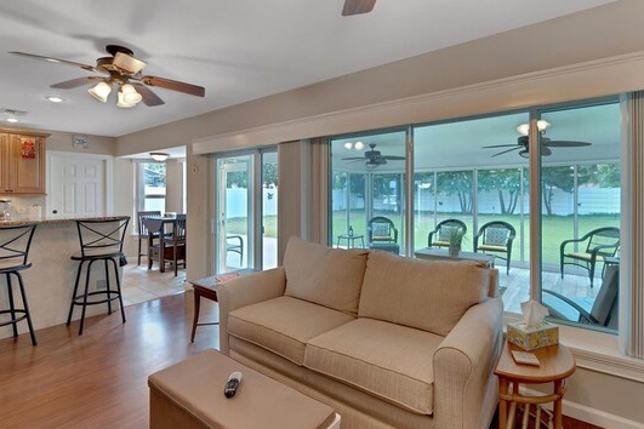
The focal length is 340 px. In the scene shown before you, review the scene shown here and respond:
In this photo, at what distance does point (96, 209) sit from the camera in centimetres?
687

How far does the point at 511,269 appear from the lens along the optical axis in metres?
2.55

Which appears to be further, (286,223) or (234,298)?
(286,223)

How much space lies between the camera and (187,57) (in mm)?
2946

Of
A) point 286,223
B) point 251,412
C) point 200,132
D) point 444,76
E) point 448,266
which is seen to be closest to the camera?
point 251,412

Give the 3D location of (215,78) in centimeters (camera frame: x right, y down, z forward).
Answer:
(-103, -132, 341)

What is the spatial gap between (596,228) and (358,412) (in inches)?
75.7

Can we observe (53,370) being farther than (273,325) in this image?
Yes

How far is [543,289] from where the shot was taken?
2.33 m

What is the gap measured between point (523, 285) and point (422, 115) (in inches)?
58.6

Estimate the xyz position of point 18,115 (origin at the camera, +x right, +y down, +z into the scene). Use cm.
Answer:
(-420, -137, 507)

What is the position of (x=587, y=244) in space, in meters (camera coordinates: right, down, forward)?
(1.79, 0.20, 2.20)

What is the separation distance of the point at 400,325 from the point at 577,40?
6.91 feet

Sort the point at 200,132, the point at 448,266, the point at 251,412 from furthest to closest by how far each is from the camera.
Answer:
1. the point at 200,132
2. the point at 448,266
3. the point at 251,412

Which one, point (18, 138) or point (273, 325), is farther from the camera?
point (18, 138)

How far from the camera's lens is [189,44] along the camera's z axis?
269 centimetres

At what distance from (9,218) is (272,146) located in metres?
4.15

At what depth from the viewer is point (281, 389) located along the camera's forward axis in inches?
60.5

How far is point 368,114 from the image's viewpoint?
3006 mm

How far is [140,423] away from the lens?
6.88ft

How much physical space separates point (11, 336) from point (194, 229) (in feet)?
7.11

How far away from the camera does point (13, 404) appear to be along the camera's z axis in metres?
2.32

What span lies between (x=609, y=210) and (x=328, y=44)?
88.9 inches
